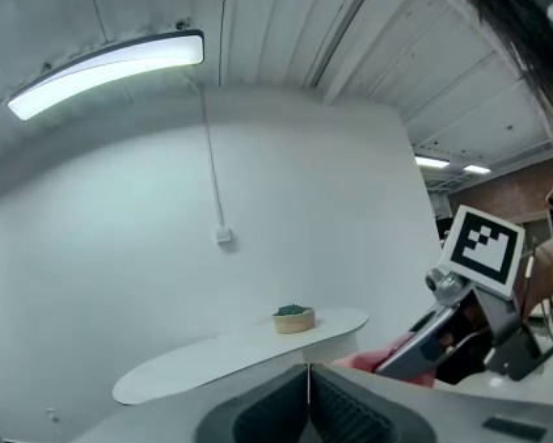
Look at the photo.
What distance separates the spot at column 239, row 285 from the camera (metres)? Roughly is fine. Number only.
1.2
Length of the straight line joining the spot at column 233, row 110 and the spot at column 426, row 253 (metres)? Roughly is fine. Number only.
2.1
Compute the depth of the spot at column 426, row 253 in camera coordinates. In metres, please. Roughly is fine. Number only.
1.5
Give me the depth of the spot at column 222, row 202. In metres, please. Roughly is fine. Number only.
1.3
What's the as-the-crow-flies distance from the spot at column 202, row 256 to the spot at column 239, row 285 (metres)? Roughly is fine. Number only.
0.3
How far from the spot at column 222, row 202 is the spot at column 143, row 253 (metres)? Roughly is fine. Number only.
0.6
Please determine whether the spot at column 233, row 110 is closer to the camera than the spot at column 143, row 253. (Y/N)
N
